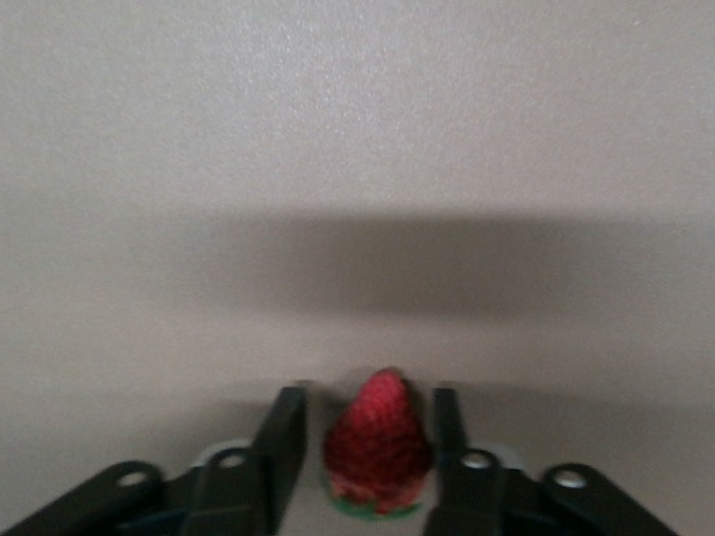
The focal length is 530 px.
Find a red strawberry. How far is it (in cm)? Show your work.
Location: (377, 450)
Edge pixels: (354, 401), (395, 510)
Span in pixels = sqrt((395 - 354)^2 + (510 - 401)^2) = 116 px
Physical span: about 2.9 cm
Depth = focal length * physical span / span in pixels = 530 * 2.9 / 116 = 13.2 cm
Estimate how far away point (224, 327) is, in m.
0.155
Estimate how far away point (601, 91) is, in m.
0.149
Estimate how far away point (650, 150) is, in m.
0.151
